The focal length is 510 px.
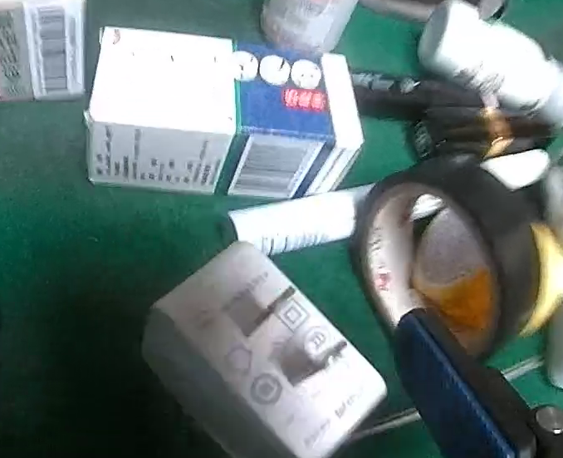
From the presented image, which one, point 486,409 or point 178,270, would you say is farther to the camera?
point 178,270

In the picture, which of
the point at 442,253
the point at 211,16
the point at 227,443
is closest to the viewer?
the point at 227,443

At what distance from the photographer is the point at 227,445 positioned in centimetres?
12.1

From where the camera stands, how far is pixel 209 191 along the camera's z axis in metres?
0.155

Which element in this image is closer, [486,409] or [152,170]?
[486,409]

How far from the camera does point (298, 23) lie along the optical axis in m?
0.171

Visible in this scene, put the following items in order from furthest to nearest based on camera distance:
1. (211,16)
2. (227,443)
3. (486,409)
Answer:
1. (211,16)
2. (227,443)
3. (486,409)

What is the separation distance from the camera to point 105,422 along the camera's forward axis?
119 mm

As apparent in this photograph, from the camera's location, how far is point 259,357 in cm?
9.3

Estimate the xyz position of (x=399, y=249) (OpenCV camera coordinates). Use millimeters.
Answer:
(37, 7, 155)

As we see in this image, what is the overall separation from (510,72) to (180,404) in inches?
6.88

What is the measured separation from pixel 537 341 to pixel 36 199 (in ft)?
0.579

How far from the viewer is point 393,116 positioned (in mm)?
184

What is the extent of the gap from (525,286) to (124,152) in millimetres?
111

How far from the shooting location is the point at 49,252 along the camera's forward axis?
133 millimetres

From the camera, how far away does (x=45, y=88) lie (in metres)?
0.146

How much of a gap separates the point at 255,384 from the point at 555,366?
124mm

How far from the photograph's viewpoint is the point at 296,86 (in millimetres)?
142

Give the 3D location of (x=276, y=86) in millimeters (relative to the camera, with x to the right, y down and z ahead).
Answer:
(-1, -40, 140)

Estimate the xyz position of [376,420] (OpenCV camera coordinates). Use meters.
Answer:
(0.029, 0.056, 0.142)

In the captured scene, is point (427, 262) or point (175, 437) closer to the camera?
point (175, 437)

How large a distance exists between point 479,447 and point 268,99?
0.101m

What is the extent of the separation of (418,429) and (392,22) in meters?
0.168
